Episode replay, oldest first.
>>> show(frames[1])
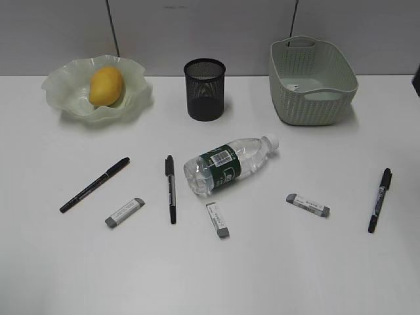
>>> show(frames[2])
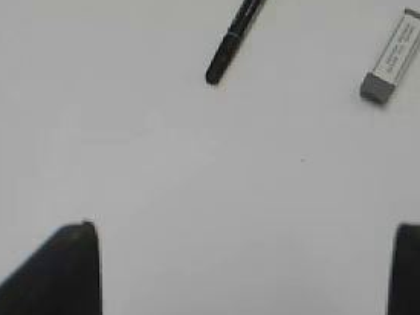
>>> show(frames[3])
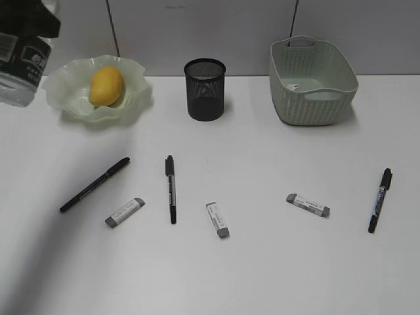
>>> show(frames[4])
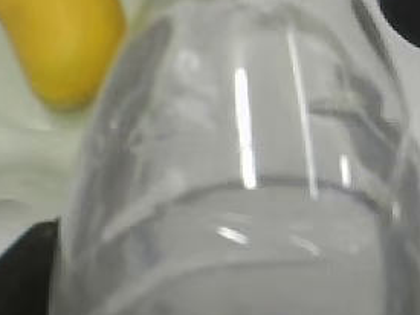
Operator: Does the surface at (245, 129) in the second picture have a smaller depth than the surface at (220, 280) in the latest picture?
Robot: no
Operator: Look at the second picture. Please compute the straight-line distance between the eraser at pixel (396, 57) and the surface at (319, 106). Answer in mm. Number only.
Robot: 48
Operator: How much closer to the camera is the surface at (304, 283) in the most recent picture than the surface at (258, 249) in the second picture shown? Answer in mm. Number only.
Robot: 256
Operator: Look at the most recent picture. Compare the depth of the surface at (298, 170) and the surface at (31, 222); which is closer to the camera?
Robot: surface at (298, 170)
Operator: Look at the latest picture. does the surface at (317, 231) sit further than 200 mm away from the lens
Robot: no
